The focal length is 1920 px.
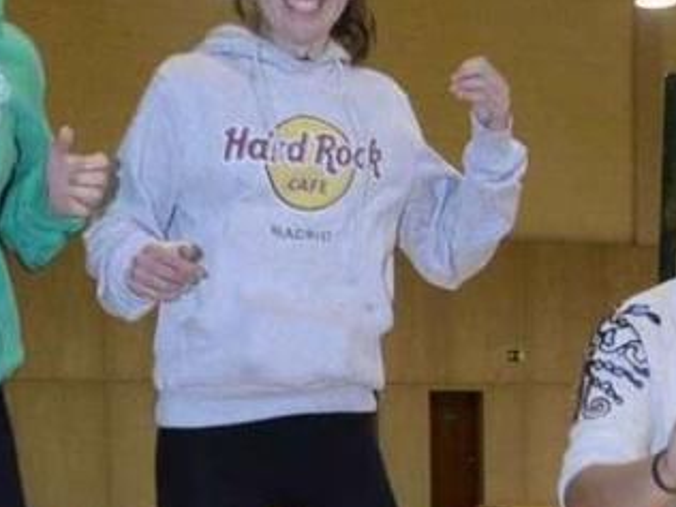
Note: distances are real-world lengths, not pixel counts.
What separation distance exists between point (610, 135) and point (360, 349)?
23.5 m

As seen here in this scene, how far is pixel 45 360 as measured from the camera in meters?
25.7

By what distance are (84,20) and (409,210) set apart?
21260 millimetres

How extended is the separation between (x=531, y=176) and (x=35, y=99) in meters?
23.3

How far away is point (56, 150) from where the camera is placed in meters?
3.56

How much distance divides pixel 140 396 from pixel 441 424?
14.1ft

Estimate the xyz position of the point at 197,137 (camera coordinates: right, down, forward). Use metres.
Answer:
(-0.28, -0.23, 3.86)

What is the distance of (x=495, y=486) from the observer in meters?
27.1

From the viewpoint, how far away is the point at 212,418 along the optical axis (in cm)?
383

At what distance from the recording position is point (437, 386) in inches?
1064

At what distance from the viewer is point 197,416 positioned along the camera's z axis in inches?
151

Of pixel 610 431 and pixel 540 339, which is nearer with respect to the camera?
pixel 610 431

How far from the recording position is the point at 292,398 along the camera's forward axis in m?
3.83

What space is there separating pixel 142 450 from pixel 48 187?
22687mm

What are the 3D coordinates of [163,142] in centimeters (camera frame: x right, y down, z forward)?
(-35, -22, 388)

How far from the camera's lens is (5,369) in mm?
3508

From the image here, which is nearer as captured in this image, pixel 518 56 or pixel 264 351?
pixel 264 351

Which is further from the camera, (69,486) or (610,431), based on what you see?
(69,486)

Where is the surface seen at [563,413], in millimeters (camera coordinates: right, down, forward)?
(3246, 2310, 27564)

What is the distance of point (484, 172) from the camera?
399 centimetres

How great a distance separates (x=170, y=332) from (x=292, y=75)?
0.59m
